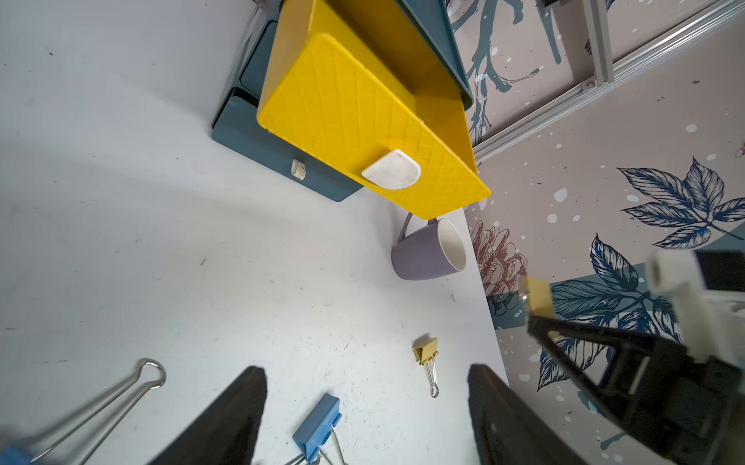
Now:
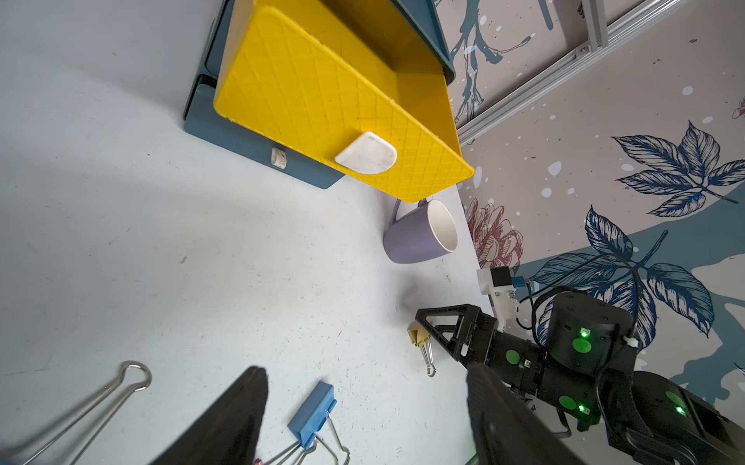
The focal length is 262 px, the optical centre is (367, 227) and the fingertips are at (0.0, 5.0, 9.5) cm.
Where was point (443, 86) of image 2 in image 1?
[461, 111]
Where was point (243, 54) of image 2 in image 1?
[293, 73]
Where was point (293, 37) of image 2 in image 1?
[341, 60]
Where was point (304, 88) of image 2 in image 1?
[342, 106]
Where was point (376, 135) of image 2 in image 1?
[403, 153]
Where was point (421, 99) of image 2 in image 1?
[439, 122]
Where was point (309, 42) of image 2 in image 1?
[354, 66]
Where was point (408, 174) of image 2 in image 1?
[427, 192]
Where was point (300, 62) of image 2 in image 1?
[343, 83]
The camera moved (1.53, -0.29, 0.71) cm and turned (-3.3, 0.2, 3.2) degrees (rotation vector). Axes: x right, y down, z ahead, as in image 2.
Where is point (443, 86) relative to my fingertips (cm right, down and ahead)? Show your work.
Same point in image 1: (461, 111)
Lens distortion: small, but non-square pixels can throw off triangulation
Depth by eye ≈ 26.0 cm
Right of the camera ≈ 7.5 cm
Down from the camera ≈ -13.1 cm
Offset = (right, down, depth) − fingertips = (7.5, -13.1, 26.0) − (0.0, 5.0, 9.5) = (7.5, -18.1, 16.5) cm
Would the fingertips close on that exact spot? no
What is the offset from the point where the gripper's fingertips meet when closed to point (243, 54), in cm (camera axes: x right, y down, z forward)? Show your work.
Same point in image 1: (293, 73)
Lens distortion: small
With the camera's turn undone = (293, 73) rotated by (3.3, -0.2, -3.2) degrees = (280, 56)
Disparity in x = 280 − 243 = 37 px
Pixels from centre = 280 − 367 = -87 px
Depth = (focal length × move right − pixels from centre × move ahead) ÷ disparity = (262 × 1.53 − (-87) × 0.71) ÷ 37 = (400.86 − (-61.77)) ÷ 37 = 462.63 ÷ 37 = 12.5 cm
Right of the camera ≈ -5.9 cm
Down from the camera ≈ -7.7 cm
Offset = (right, down, depth) − fingertips = (-5.9, -7.7, 12.5) − (0.0, 5.0, 9.5) = (-5.9, -12.7, 3.0) cm
Would the fingertips close on that exact spot? no
